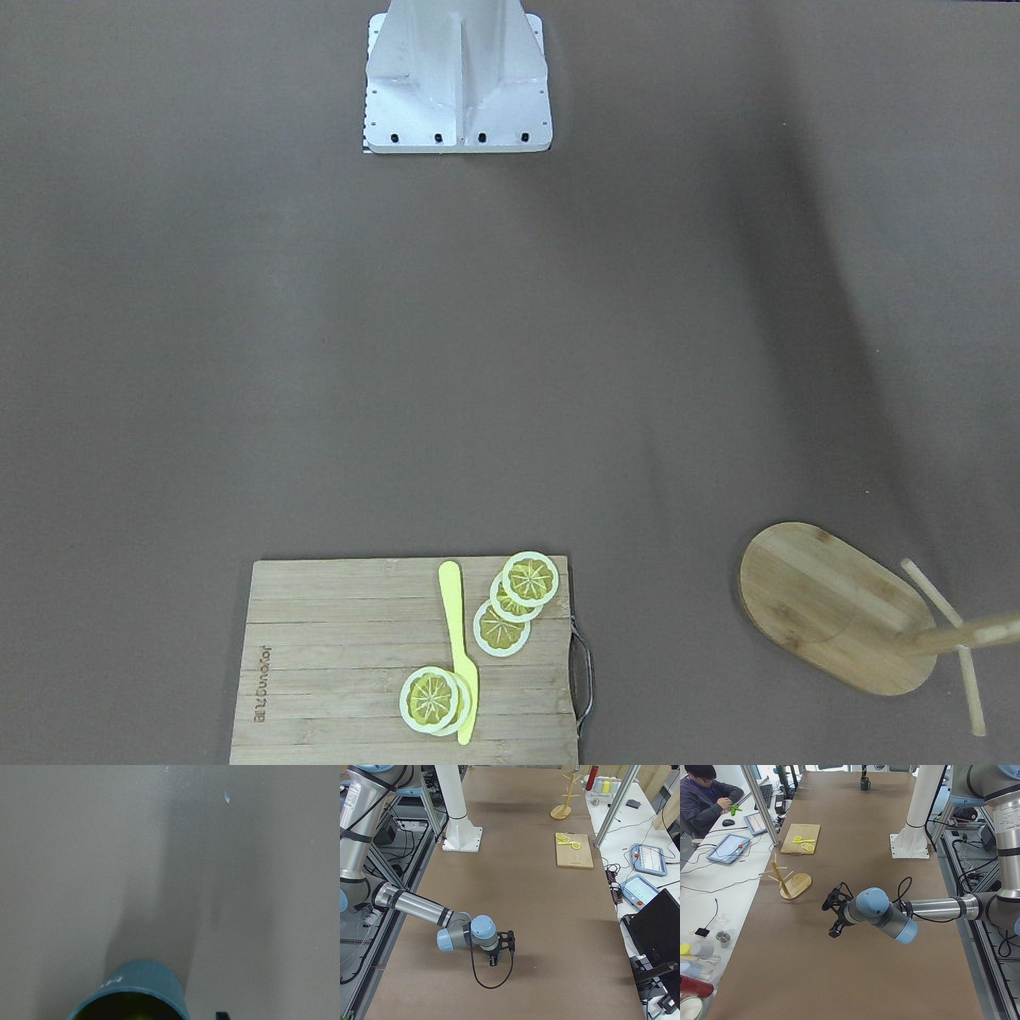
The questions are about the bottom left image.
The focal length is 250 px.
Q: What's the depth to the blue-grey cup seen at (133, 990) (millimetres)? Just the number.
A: 141
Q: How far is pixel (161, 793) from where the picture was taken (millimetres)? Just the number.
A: 248
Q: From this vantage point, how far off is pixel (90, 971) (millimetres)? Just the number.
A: 233
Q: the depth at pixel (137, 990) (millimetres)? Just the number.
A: 142
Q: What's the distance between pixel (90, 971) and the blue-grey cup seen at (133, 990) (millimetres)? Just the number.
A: 109
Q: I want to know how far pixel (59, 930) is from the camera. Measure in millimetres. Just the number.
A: 235
